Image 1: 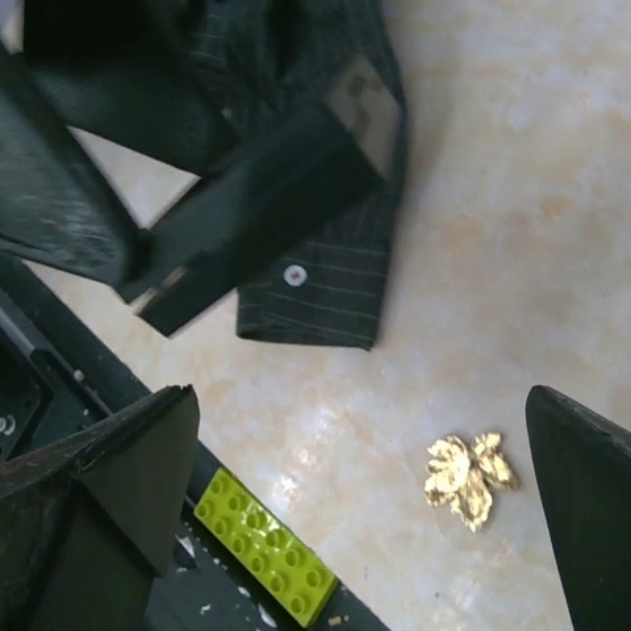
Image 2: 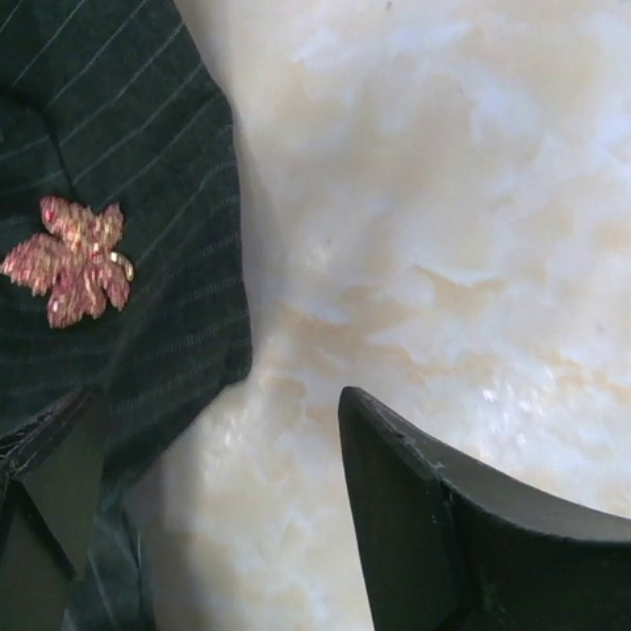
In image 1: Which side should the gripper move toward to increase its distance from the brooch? left
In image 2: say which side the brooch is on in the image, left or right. left
